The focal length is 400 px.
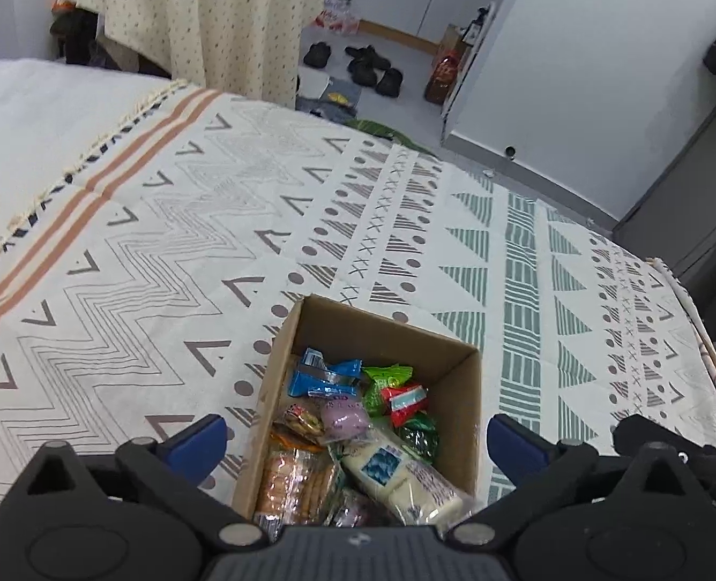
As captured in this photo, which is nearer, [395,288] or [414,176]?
[395,288]

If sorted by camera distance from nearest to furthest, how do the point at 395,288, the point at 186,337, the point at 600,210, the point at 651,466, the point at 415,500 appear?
1. the point at 651,466
2. the point at 415,500
3. the point at 186,337
4. the point at 395,288
5. the point at 600,210

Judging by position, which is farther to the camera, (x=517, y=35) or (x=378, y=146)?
(x=517, y=35)

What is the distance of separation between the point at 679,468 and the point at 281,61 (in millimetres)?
935

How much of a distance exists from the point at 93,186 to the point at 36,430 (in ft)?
1.055

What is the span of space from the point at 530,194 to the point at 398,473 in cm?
151.6

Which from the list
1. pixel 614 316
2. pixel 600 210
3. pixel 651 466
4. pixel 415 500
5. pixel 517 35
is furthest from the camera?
pixel 600 210

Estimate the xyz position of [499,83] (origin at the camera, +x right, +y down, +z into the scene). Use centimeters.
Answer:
(52.5, -78.5, 128.2)

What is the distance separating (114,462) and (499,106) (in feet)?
5.266

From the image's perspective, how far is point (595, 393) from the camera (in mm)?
431

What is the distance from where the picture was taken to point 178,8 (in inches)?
21.21

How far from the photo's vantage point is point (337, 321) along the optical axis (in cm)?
30.1

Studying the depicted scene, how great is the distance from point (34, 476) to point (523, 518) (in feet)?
0.339

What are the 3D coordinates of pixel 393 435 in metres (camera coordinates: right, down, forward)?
(0.027, 0.111, 0.292)

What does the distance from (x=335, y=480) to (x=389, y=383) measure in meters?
0.096

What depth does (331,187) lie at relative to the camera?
537 millimetres

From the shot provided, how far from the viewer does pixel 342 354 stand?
336mm

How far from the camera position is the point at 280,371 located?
240 mm

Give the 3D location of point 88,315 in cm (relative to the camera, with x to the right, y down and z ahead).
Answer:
(-26.8, 2.0, 33.0)

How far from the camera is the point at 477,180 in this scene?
62.7 cm

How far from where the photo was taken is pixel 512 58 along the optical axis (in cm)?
118.8

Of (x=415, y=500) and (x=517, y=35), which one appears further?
(x=517, y=35)

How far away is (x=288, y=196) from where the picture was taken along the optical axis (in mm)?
501
